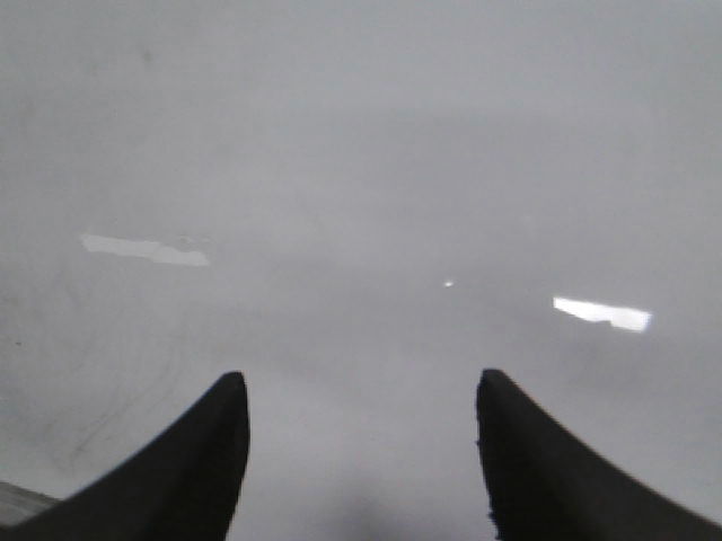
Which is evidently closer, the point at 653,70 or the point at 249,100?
the point at 653,70

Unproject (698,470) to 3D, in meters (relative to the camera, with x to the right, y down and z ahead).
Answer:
(0.120, 0.076, 0.200)

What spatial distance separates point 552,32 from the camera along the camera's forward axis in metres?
0.20

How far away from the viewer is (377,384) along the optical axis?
227 millimetres

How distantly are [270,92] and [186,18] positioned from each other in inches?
1.99

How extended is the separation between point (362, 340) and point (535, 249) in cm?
7.8

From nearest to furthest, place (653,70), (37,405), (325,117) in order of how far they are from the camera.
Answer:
(653,70) → (325,117) → (37,405)

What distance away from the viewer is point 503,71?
20.8 centimetres

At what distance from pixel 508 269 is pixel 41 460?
240 millimetres

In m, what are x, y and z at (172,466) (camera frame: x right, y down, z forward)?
(-0.028, 0.030, 0.080)

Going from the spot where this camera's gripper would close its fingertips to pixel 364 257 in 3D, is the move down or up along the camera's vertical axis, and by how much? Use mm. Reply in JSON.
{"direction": "up", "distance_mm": 32}

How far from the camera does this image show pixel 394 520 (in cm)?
23.0

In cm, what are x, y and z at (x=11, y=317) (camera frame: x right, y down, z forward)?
(-17.1, 2.8, 27.0)

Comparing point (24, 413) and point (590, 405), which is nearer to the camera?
point (590, 405)

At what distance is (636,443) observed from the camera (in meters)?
0.20

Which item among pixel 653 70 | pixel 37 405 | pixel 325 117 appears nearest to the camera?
pixel 653 70

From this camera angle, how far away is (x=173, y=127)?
9.59 inches

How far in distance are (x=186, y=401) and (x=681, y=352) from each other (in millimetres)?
203

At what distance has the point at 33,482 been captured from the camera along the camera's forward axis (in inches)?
10.69

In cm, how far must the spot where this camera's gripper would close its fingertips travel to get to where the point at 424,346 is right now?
10.7

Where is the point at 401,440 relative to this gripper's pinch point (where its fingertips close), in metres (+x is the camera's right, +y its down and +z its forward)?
(0.014, 0.042, 0.109)

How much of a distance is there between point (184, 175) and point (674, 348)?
20.7cm

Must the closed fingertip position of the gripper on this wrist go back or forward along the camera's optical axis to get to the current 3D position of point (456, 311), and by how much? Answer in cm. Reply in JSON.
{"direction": "forward", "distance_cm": 10.0}

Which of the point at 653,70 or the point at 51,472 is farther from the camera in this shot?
the point at 51,472

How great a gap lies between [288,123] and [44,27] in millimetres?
129

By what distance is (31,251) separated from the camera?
0.871 feet

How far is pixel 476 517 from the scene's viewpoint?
22.1 centimetres
